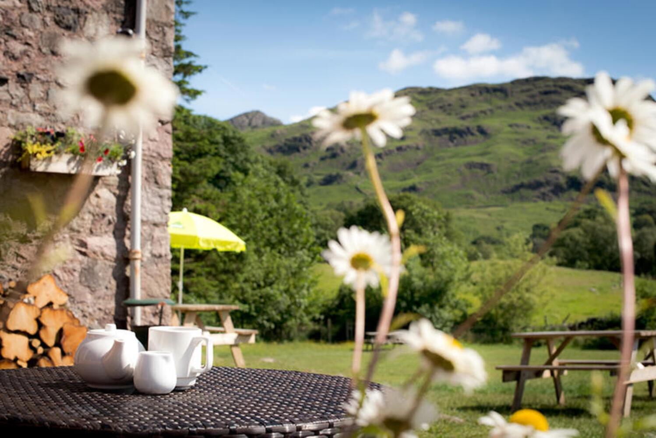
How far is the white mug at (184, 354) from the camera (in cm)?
161.9
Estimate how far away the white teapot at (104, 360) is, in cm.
160.8
